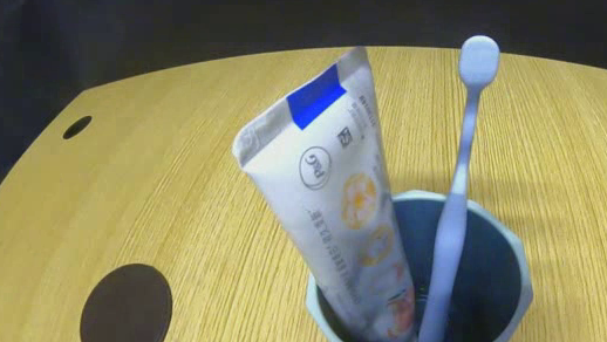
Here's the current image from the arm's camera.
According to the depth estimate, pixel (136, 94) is five hundred forty-six millimetres from the camera.
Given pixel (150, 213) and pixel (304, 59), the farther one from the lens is pixel (304, 59).
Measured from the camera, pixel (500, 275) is one hundred twenty-eight millimetres away.
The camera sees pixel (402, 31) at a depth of four hundred fifty-two millimetres.
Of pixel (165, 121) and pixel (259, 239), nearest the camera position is pixel (259, 239).
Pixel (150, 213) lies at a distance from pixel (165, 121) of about one hundred seventy-five millimetres.
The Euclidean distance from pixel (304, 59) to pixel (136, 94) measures two hundred seventy-five millimetres.
